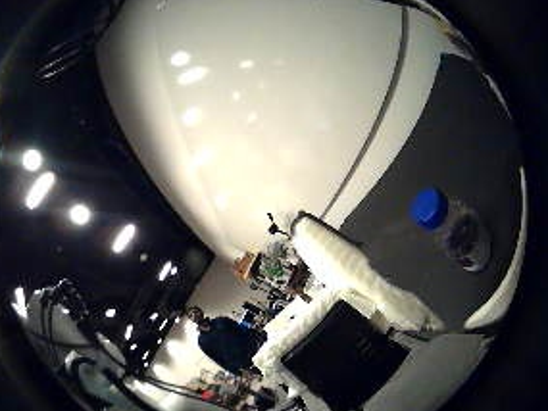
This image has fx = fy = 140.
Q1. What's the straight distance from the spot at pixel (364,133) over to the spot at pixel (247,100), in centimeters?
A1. 59.7 centimeters

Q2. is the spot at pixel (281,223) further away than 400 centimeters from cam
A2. no

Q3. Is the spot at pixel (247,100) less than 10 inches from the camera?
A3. no

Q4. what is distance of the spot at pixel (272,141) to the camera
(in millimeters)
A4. 825 millimeters

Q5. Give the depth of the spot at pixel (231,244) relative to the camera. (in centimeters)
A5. 307.9 centimeters

